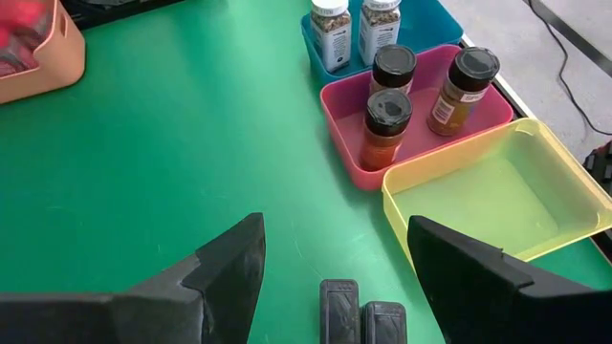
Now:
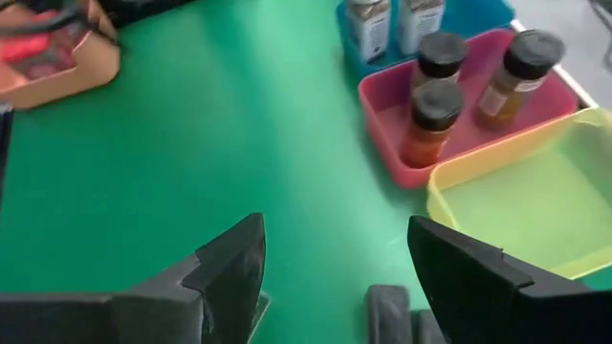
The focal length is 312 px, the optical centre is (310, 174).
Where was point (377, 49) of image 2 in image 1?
[340, 59]
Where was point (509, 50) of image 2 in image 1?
[454, 64]
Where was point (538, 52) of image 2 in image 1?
[479, 67]
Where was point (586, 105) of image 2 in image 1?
[523, 115]
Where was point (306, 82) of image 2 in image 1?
[273, 89]
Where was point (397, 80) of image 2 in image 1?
[356, 89]
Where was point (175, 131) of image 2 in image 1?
[141, 134]
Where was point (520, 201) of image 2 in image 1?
[467, 202]
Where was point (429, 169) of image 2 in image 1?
[383, 172]
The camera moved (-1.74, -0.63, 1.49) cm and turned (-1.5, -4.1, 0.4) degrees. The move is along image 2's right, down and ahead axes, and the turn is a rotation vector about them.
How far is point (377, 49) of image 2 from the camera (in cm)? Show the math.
Match in image 1: (340, 59)
Lens distortion: small
Without the rotation = (340, 59) rotated by (1.5, 4.1, -0.4) degrees = (362, 48)
Disparity in x = 362 - 377 = -15 px
Pixels from centre = 362 - 310 = 52 px
Depth = (focal length × move right - pixels from centre × move ahead) / disparity = (312 × (-1.74) - 52 × 1.49) / (-15) = (-542.88 - 77.48) / (-15) = -620.36 / (-15) = 41.4 cm
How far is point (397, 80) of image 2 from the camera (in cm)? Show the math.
Match in image 1: (356, 89)
Lens distortion: small
Without the rotation = (356, 89) rotated by (1.5, 4.1, -0.4) degrees = (379, 79)
Disparity in x = 379 - 397 = -18 px
Pixels from centre = 379 - 310 = 69 px
Depth = (focal length × move right - pixels from centre × move ahead) / disparity = (312 × (-1.74) - 69 × 1.49) / (-18) = (-542.88 - 102.81) / (-18) = -645.69 / (-18) = 35.9 cm
